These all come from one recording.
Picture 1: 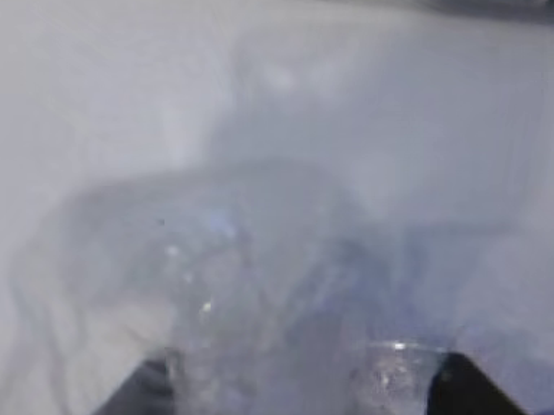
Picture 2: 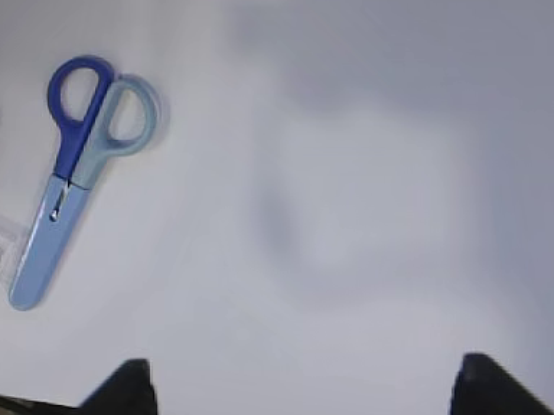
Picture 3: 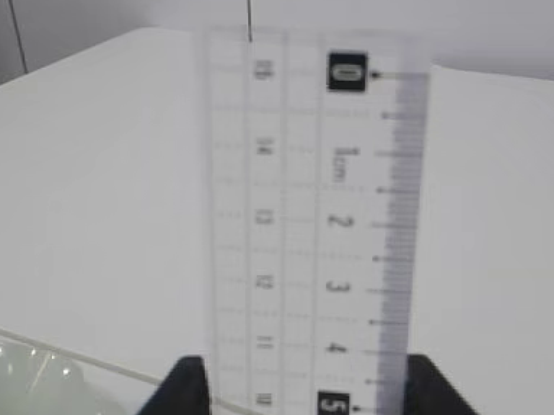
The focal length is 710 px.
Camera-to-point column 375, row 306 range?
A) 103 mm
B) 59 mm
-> A) 103 mm
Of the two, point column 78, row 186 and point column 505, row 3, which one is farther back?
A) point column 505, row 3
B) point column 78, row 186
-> A) point column 505, row 3
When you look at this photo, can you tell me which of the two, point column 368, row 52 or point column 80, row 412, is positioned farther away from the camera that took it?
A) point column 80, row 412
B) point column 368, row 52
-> A) point column 80, row 412
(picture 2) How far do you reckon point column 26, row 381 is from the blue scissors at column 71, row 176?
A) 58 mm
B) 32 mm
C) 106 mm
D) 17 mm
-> C) 106 mm
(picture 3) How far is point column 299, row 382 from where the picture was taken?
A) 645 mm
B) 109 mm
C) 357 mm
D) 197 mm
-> B) 109 mm
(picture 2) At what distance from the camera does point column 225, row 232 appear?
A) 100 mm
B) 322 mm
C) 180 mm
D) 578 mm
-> B) 322 mm
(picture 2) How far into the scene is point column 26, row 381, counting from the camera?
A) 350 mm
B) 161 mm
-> A) 350 mm
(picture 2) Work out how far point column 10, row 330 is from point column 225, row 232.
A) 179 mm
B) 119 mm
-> B) 119 mm
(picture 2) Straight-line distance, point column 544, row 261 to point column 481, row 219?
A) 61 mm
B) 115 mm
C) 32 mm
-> C) 32 mm
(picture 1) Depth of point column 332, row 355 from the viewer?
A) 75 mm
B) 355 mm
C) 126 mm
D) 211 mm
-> C) 126 mm
